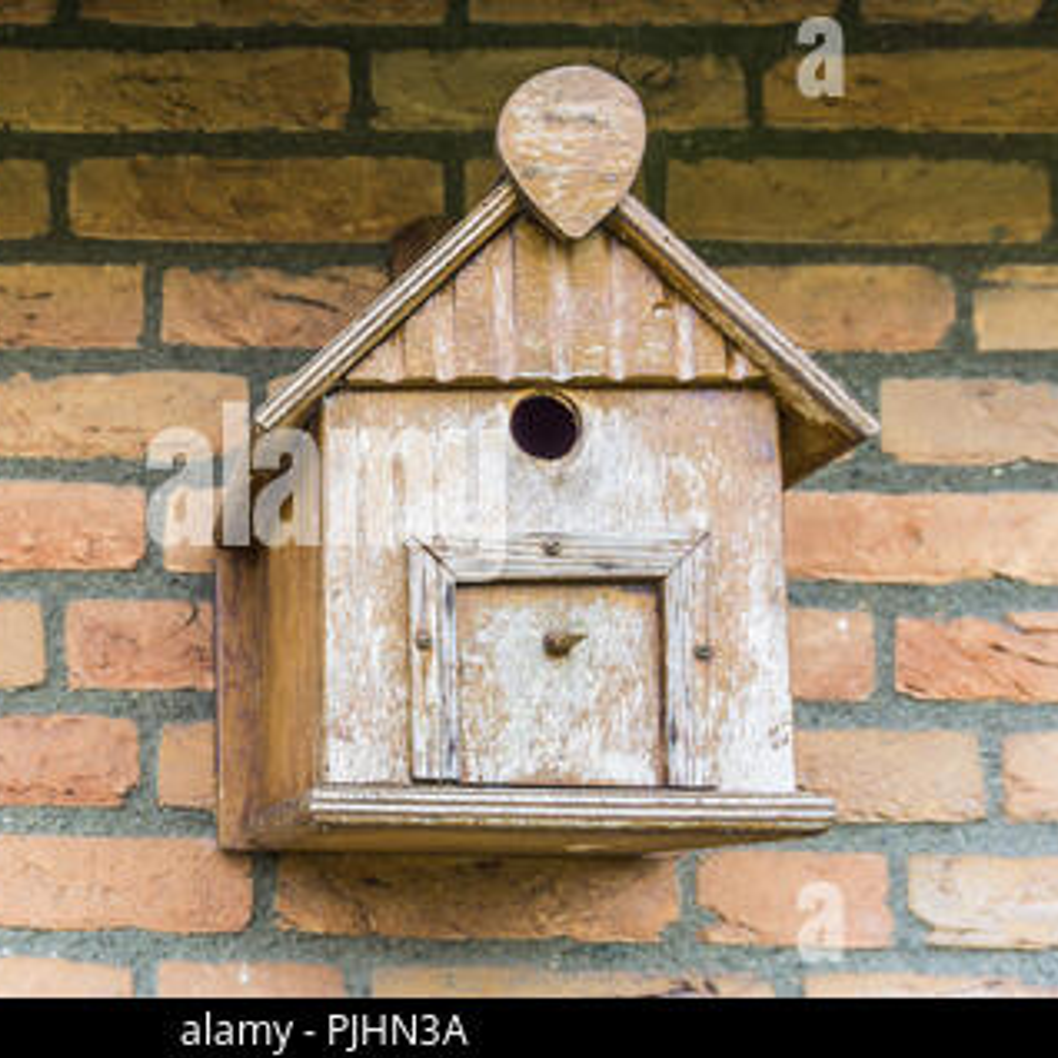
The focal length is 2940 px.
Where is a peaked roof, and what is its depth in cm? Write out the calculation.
Pixel: (673, 261)
Opposite edges: (374, 301), (873, 420)
Span in pixels = √((873 - 374)² + (420 - 301)²) = 513 px
Actual span ≈ 23.9 cm
Depth = focal length · actual span / span in pixels = 2940 · 23.9 / 513 = 137.0 cm
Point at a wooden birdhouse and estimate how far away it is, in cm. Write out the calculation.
Pixel: (530, 533)
Opposite edges: (430, 846), (637, 101)
Span in pixels = √((637 - 430)² + (846 - 101)²) = 773 px
Actual span ≈ 35.9 cm
Depth = focal length · actual span / span in pixels = 2940 · 35.9 / 773 = 136.5 cm
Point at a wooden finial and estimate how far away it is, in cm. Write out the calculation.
Pixel: (573, 144)
Opposite edges: (570, 237), (573, 68)
Span in pixels = √((573 - 570)² + (237 - 68)²) = 169 px
Actual span ≈ 7.9 cm
Depth = focal length · actual span / span in pixels = 2940 · 7.9 / 169 = 137.4 cm
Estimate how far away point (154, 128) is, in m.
1.636
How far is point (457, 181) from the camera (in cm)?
163.4
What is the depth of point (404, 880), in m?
1.577
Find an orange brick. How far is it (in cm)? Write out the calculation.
Pixel: (477, 896)
Opposite edges: (281, 893), (677, 899)
Span in pixels = √((677 - 281)² + (899 - 893)²) = 396 px
Actual span ≈ 21.3 cm
Depth = focal length · actual span / span in pixels = 2940 · 21.3 / 396 = 158.1 cm
